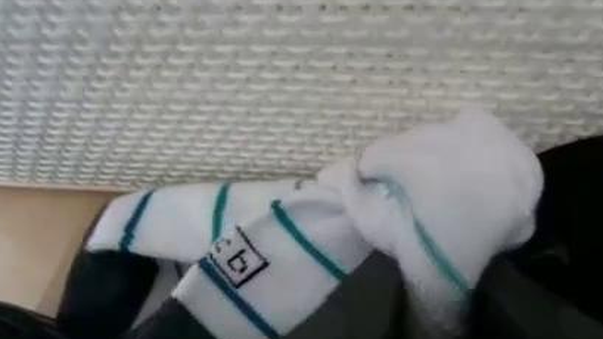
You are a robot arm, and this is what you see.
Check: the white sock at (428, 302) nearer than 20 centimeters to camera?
yes

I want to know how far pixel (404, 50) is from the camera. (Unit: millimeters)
85 millimeters

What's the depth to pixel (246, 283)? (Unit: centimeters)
10.2 centimeters

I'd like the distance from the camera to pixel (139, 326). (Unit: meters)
0.112 meters

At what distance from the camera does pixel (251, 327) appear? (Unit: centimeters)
10.1 centimeters

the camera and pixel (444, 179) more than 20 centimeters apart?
no

